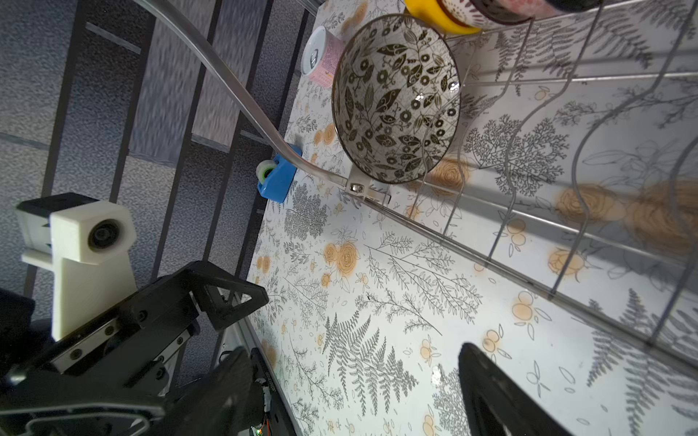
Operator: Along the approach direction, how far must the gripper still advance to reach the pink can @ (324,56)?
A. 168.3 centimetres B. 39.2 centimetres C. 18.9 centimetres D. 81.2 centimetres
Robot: B
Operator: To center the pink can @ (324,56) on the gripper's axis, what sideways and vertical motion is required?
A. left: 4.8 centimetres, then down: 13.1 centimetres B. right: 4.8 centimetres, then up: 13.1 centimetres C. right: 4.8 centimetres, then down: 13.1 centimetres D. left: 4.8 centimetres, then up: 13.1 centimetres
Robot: D
